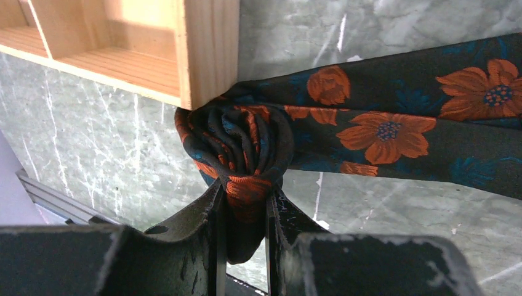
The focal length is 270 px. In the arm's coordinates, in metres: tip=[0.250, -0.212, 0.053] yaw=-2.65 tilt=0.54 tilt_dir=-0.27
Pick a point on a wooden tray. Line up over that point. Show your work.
Wooden tray: pixel (152, 47)
Where the gripper would land: (278, 144)
Gap right in the picture ≈ -0.099 m
Gap up in the picture ≈ 0.057 m
Picture right, in the arm's axes = (cos(yaw), sin(yaw)) = (cos(-2.65), sin(-2.65)) = (-0.882, -0.472)
Picture up, in the arm's axes = (-sin(yaw), cos(yaw)) = (0.472, -0.882)
Move = gap right × picture right + gap up × picture up = -0.099 × (-0.882, -0.472) + 0.057 × (0.472, -0.882) = (0.114, -0.004) m
Target = tip + move = (0.250, -0.212) + (0.114, -0.004) = (0.364, -0.216) m
Distance to move = √(0.114² + (-0.004)²) = 0.114 m
Lined up already (within 0.02 m)? 0.114 ≥ 0.02, so no
